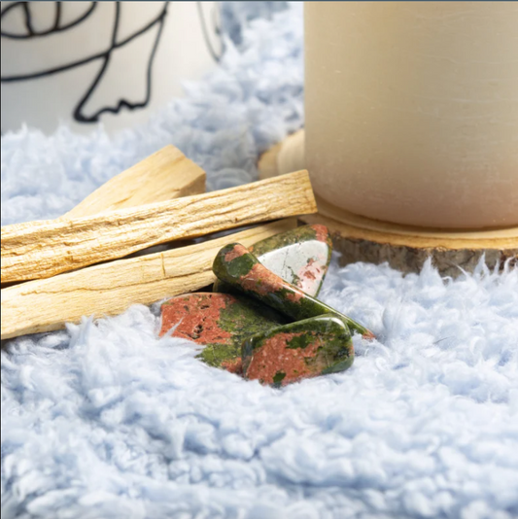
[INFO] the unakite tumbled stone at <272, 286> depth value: 19.7 centimeters
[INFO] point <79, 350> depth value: 18.6 centimeters
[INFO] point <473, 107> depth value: 21.0 centimeters
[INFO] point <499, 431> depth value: 17.3 centimeters
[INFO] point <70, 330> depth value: 19.0 centimeters
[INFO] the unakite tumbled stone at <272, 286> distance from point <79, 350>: 3.9 centimeters
